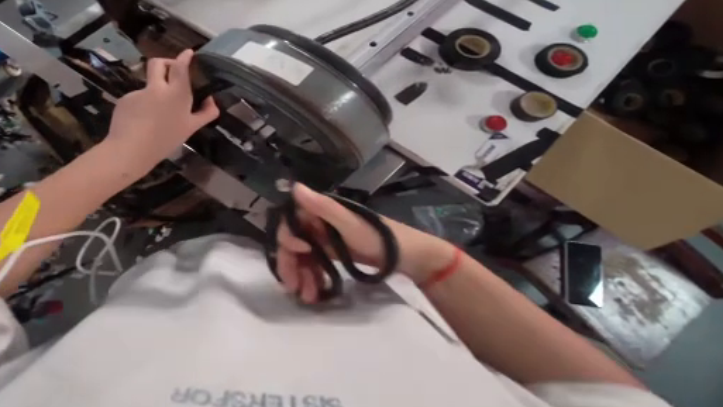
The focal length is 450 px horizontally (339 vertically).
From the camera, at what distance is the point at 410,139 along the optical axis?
55.7cm

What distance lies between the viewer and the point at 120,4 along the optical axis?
0.655 metres

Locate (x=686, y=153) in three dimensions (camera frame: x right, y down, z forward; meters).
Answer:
(0.655, -0.152, 1.042)

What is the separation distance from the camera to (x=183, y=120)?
1.235ft

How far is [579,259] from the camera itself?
4.061ft

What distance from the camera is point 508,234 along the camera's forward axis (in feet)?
5.356

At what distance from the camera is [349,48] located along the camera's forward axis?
0.543 metres

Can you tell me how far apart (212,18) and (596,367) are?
587mm

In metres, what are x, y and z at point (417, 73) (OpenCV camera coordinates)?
(0.074, -0.219, 0.562)

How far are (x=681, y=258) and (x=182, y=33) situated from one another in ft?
4.285

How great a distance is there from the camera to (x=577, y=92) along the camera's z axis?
61.0 cm

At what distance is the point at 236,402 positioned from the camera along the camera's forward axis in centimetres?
22.4

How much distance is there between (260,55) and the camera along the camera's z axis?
1.106ft

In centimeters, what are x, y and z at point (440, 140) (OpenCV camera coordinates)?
(9.5, -10.4, 56.2)
